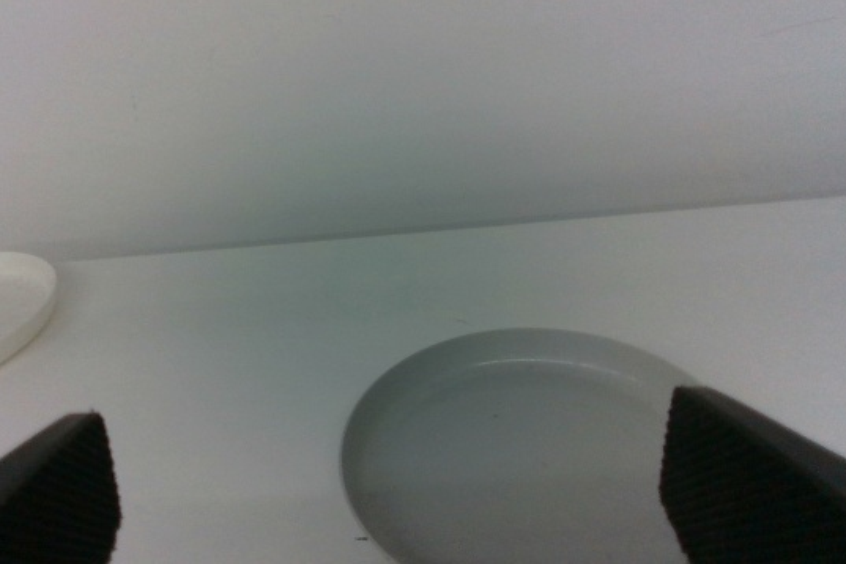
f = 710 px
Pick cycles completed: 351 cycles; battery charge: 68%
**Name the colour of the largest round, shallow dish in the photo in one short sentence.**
The largest round dish is grey.

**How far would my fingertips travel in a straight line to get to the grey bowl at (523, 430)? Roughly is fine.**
Approx. 269 mm.

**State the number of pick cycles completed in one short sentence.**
351 pick cycles have been completed.

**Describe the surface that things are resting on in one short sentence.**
They are resting on a plain, flat white surface.

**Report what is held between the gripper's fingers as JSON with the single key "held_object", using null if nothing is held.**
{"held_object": null}

